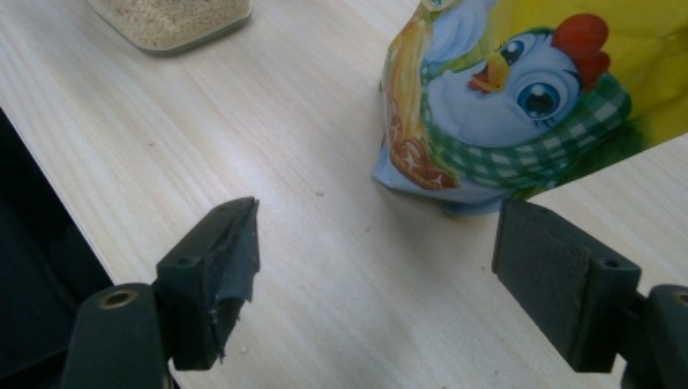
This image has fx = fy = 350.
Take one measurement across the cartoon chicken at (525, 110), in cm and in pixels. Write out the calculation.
Actual size ≈ 8.2 cm
Endpoints: (385, 98), (624, 119)
Size in pixels = sqrt((624 - 385)^2 + (119 - 98)^2) = 240 px
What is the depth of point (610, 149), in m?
0.092
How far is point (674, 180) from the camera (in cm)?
20.6
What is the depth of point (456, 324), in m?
0.141
